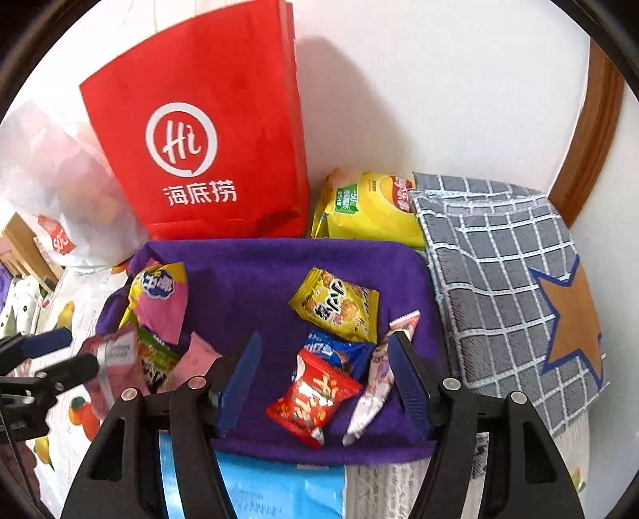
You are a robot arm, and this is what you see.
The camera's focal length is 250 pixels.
1. What's the straight distance from the purple cloth at (243,283) over to the red packet at (318,390)? No need to be exact.
15 cm
2. What's the straight distance from the yellow chip bag at (344,309) over to the red paper bag at (196,114)? No need to be exact.
21 cm
3. How long is it, the yellow chip bag at (344,309)? No need to be exact.
8 cm
